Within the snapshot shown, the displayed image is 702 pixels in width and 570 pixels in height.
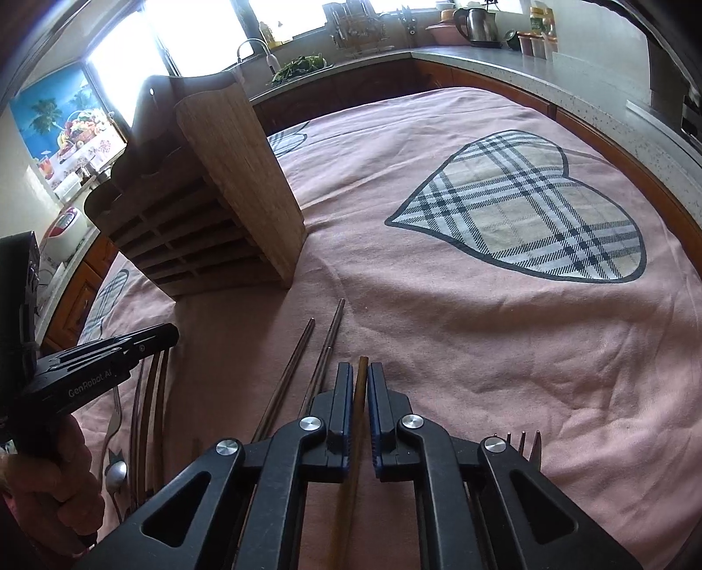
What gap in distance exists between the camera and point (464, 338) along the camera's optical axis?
0.123m

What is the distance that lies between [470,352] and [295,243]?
14.0 cm

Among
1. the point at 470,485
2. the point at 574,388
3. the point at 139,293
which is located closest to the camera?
the point at 470,485

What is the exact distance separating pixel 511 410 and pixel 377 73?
4.141 ft

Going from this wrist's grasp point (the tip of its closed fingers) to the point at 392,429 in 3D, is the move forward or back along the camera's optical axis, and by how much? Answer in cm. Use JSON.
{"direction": "back", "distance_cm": 5.2}

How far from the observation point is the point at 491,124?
235 mm

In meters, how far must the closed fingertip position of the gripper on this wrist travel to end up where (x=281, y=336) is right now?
0.056

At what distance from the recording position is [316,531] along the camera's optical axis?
0.285 ft

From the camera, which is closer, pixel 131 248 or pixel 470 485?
pixel 470 485

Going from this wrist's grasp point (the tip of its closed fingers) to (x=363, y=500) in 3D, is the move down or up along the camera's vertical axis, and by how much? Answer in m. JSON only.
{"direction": "down", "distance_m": 0.048}

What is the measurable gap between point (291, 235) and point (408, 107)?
32.7 centimetres

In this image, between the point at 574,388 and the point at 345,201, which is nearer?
the point at 574,388

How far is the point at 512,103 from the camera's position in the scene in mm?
270

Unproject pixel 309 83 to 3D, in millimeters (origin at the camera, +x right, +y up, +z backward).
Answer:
(-204, 939, -874)

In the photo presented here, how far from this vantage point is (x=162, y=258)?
0.546 ft

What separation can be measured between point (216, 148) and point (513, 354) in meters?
0.178

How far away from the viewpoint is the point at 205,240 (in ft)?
0.488

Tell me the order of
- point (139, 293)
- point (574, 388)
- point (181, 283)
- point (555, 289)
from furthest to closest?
point (139, 293) → point (181, 283) → point (555, 289) → point (574, 388)

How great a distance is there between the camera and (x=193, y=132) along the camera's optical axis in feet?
0.302

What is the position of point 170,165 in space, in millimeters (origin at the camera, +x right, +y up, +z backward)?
(-96, 69, -101)

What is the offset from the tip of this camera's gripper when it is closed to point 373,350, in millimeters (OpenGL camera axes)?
(7, 12, -5)

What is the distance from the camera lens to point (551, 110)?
24.1 cm

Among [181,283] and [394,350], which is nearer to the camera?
[394,350]

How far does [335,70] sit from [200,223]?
1.158 metres

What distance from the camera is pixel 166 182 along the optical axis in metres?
0.110

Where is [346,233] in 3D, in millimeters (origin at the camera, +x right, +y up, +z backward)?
(-8, 50, -196)

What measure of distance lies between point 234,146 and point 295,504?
16.0 centimetres
